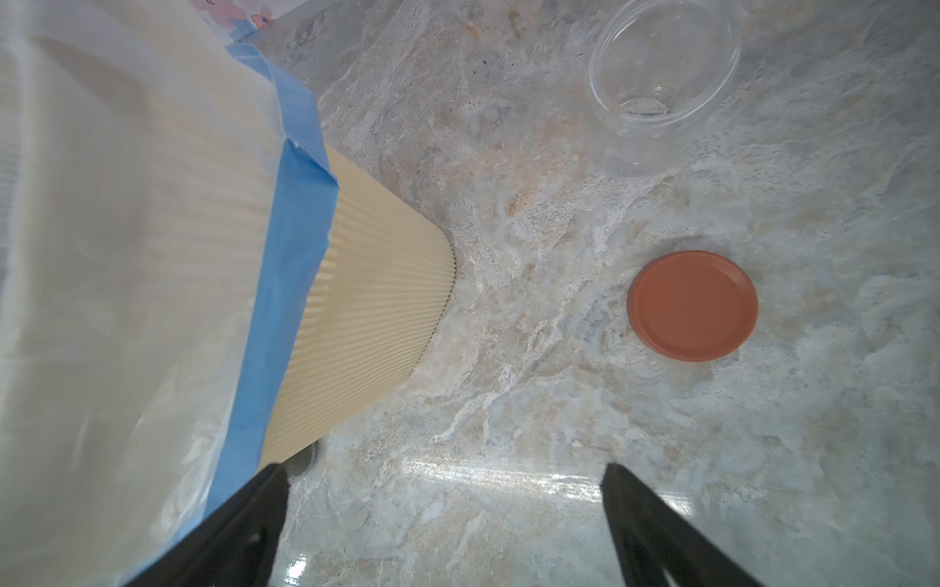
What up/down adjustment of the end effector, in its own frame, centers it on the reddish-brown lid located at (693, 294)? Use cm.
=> down 2.9 cm
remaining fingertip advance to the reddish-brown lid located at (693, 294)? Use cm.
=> 17.2 cm
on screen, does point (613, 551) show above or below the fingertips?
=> below
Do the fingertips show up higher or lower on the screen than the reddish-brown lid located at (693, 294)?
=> lower
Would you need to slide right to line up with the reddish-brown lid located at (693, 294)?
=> yes
